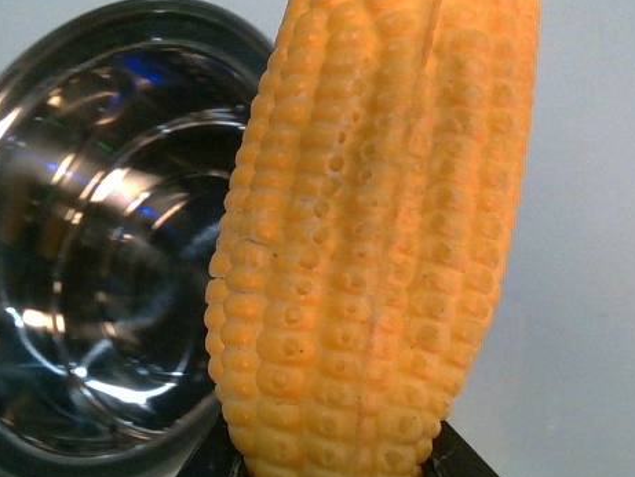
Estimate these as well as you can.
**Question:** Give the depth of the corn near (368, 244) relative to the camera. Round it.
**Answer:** 3 in

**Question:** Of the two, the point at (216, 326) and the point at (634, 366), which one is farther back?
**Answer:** the point at (634, 366)

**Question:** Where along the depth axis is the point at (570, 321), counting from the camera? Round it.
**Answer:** 11 in

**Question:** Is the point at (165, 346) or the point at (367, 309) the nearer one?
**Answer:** the point at (367, 309)

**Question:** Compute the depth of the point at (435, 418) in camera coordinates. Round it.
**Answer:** 3 in

